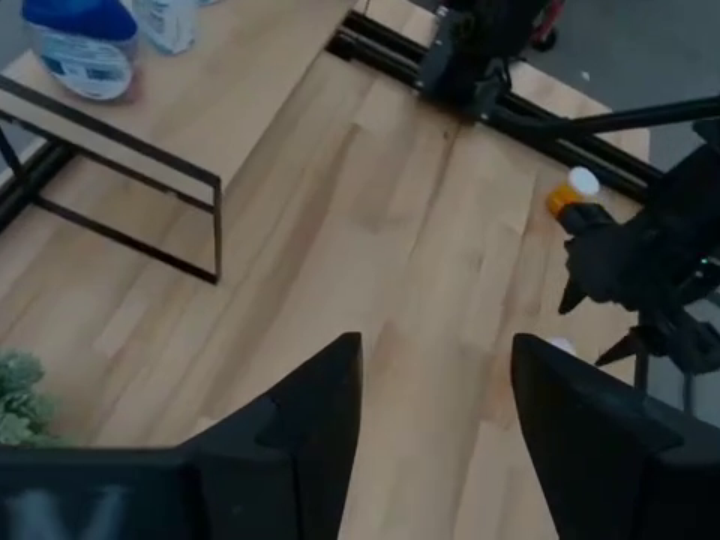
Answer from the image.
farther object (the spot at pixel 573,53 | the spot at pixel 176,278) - the spot at pixel 573,53
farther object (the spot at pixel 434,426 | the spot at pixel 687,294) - the spot at pixel 434,426
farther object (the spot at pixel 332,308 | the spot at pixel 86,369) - the spot at pixel 332,308
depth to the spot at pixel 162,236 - 21.2 inches
